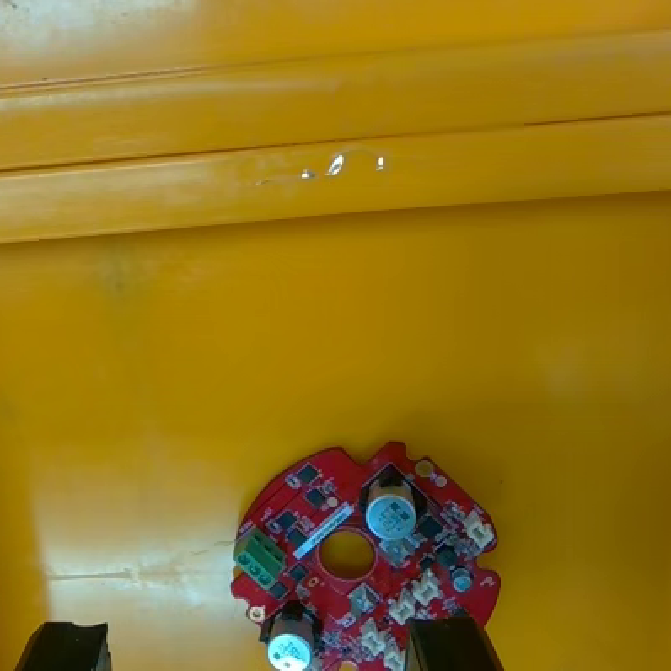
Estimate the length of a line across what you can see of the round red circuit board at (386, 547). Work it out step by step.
Physical span ≈ 9.2 cm
Endpoints: (258, 627), (469, 497)
Apparent span = √((469 − 258)² + (627 − 497)²) = 248 px
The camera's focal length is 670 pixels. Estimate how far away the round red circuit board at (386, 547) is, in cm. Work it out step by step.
Depth = focal length × physical span / apparent span = 670 × 9.2 / 248 = 24.9 cm
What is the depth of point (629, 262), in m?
0.20
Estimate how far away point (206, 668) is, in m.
0.26
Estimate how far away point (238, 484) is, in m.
0.23
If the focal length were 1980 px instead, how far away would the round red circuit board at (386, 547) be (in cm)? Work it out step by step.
Depth = focal length × physical span / apparent span = 1980 × 9.2 / 248 = 73.5 cm
